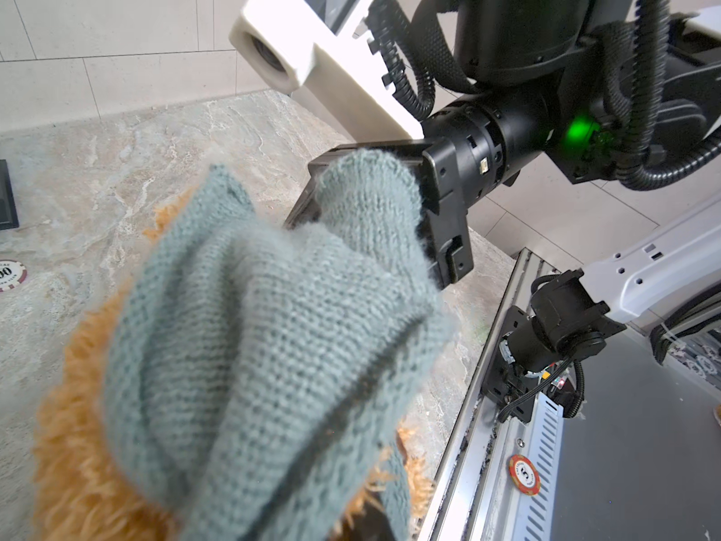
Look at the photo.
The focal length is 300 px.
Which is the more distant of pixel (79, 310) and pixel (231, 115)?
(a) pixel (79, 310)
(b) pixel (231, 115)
b
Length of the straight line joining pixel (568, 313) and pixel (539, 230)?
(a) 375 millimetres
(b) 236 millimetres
a
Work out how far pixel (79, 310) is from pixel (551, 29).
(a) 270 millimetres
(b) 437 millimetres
b
